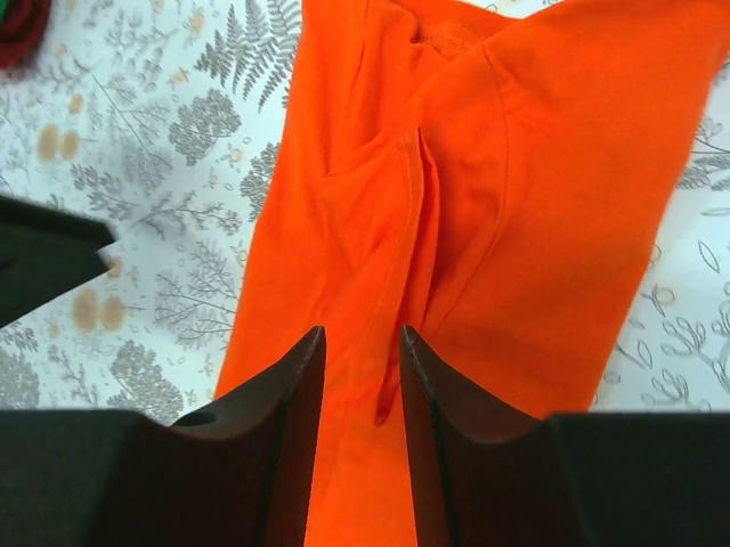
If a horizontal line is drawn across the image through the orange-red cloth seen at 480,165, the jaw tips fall below it.
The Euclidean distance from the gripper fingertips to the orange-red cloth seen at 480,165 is 11.7 centimetres.
